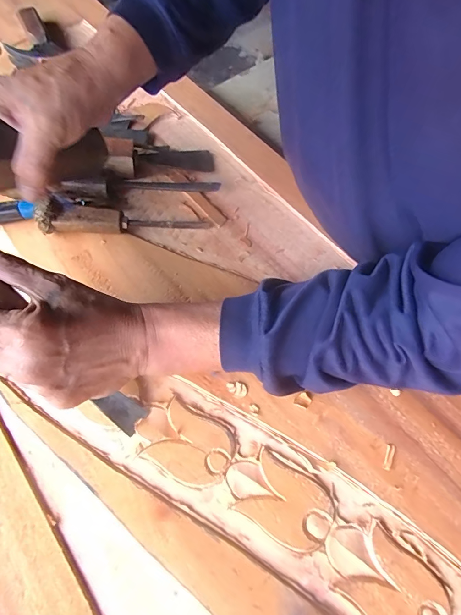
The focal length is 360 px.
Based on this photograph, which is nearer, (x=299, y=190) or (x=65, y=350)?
(x=65, y=350)

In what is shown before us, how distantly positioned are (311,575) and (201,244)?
12.44 inches

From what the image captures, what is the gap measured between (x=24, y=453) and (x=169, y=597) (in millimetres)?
162

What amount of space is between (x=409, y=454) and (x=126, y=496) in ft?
0.782

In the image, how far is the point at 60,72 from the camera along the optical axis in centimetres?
28.6

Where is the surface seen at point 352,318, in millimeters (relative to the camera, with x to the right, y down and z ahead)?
(92, 8, 274)

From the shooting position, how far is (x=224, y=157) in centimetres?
45.9

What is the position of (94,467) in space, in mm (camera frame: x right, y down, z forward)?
(-113, 132, 303)

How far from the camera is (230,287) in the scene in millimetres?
378

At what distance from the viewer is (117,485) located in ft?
0.978

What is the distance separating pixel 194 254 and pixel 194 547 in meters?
0.269

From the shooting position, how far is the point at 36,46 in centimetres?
51.0

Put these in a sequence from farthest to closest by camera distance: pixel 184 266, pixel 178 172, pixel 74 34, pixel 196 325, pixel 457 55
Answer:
pixel 74 34, pixel 178 172, pixel 184 266, pixel 196 325, pixel 457 55

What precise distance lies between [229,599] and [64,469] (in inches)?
6.39

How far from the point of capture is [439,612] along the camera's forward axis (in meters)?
0.266

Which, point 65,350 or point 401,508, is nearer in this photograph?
point 65,350

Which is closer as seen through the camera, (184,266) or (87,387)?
(87,387)

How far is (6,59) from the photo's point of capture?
53.3cm

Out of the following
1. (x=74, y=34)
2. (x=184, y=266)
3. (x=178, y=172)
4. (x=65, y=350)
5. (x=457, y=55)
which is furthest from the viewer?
(x=74, y=34)

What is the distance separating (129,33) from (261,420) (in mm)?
353

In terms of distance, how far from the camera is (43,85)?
0.284m

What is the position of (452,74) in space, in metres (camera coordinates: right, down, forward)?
(0.108, -0.113, 0.173)

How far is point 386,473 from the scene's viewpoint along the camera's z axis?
303 millimetres
